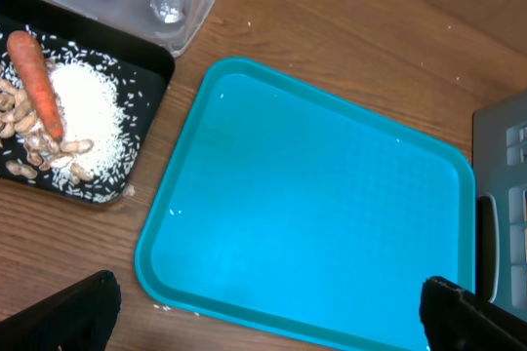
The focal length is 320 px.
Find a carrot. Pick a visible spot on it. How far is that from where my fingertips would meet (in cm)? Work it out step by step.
Where the fingertips would meet: pixel (268, 288), depth ≈ 9.5 cm
Carrot: pixel (33, 83), depth ≈ 30.9 cm
Ahead = object depth − fingertip depth = 30.9 − 9.5 = 21.4 cm
Right of the fingertips ≈ -23.3 cm
Down from the fingertips ≈ -12.6 cm
Total distance = √(ahead² + right² + down²) = √(21.4² + (-23.3)² + (-12.6)²) = 34.1 cm
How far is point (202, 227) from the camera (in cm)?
34.2
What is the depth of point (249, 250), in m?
0.350
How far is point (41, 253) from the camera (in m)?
0.292
